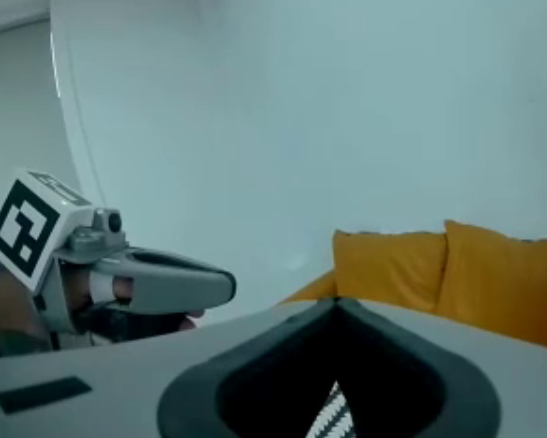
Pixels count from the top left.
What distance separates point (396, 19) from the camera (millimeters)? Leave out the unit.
634
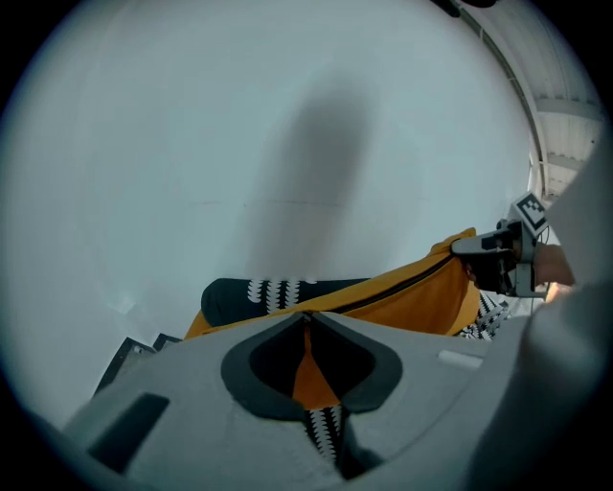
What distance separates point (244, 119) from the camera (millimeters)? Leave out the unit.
309
